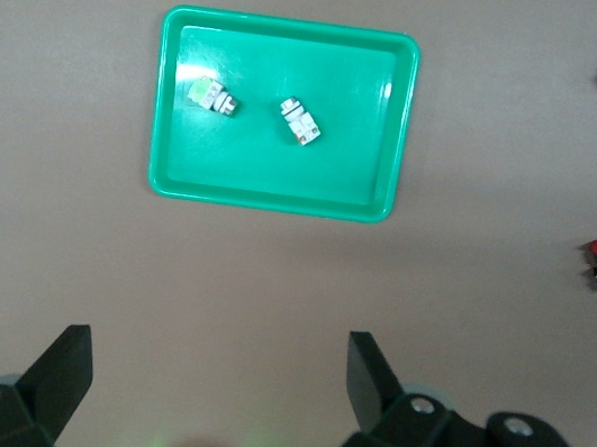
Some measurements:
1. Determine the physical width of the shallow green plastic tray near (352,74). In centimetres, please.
34 cm.
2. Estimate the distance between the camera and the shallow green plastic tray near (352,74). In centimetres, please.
59 cm.
